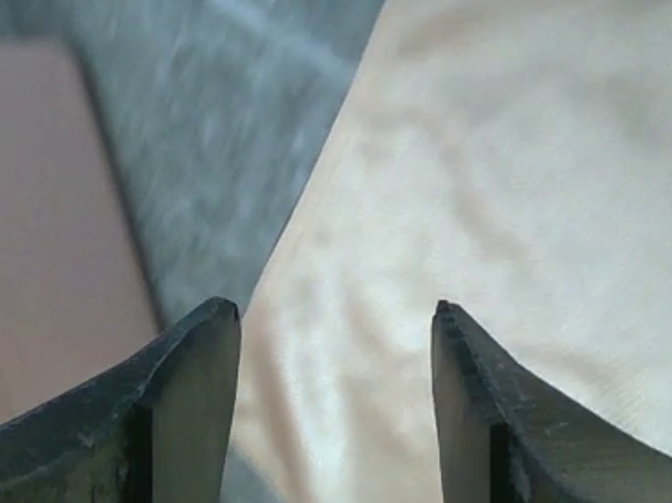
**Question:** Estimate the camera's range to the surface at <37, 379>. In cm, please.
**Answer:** It's roughly 29.1 centimeters from the lens.

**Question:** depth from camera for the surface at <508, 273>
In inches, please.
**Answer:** I'd say 9.9 inches.

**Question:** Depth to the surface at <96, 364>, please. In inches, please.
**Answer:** Somewhere near 12.5 inches.

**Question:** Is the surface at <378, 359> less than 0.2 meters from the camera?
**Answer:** no

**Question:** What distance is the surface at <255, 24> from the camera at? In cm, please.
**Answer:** It's 28.0 centimeters away.

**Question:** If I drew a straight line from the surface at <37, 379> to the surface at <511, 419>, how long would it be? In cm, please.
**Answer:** Around 24.1 centimeters.

